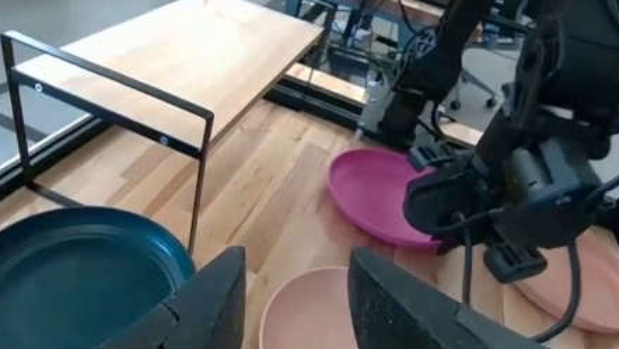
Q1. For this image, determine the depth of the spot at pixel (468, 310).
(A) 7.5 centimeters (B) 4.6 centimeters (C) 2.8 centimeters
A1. (A) 7.5 centimeters

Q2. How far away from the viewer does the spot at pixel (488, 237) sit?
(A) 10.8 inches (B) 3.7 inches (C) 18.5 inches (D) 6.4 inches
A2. (C) 18.5 inches

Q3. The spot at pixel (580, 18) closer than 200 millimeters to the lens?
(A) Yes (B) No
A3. (B) No

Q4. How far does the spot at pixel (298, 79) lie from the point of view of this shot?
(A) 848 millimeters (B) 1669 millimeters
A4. (A) 848 millimeters

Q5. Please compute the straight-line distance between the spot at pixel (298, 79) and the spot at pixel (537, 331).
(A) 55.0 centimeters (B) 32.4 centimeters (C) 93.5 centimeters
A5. (A) 55.0 centimeters

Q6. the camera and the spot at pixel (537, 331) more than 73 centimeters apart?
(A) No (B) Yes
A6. (A) No

